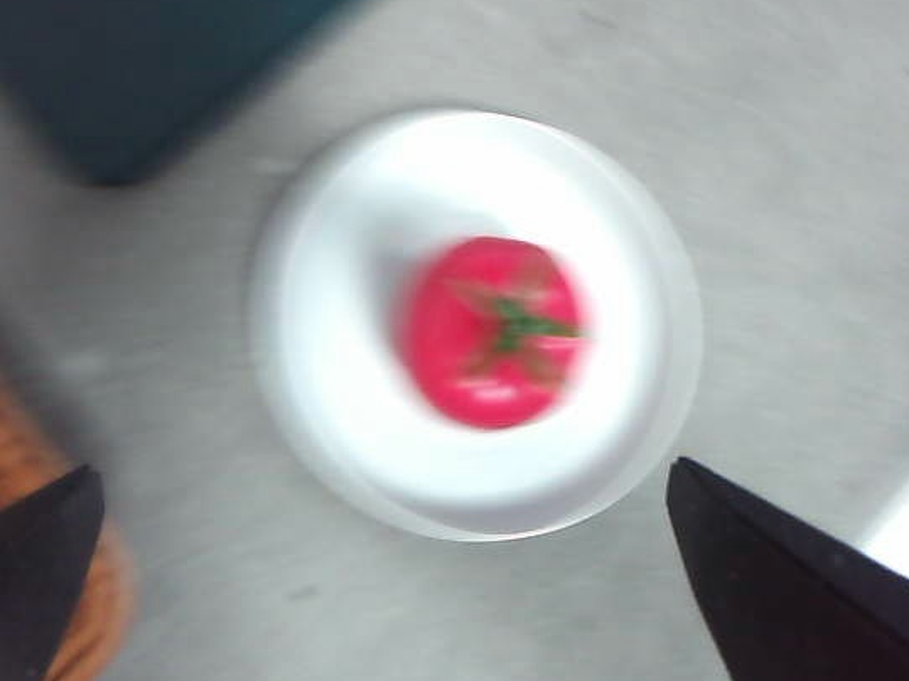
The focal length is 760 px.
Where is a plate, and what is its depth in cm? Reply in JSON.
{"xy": [328, 402], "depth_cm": 33.5}
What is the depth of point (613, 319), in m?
0.350
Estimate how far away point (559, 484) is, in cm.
33.6
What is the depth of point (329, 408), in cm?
33.5
